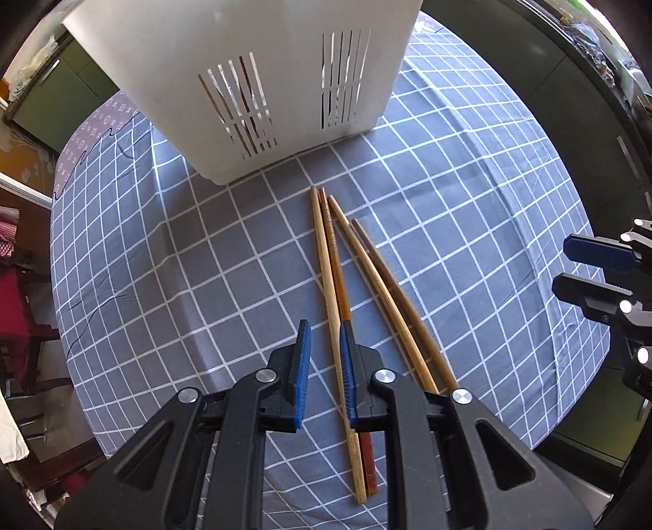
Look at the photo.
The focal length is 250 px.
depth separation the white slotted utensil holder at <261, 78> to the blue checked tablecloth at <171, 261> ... 7.1 cm.
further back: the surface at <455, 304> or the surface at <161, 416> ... The surface at <455, 304>.
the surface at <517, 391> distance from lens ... 14.2 cm.
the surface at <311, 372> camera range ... 14.7 cm.
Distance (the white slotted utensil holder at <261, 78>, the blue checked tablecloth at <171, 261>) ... 13.4 cm.
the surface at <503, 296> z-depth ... 15.3 cm.
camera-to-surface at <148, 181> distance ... 16.5 cm.
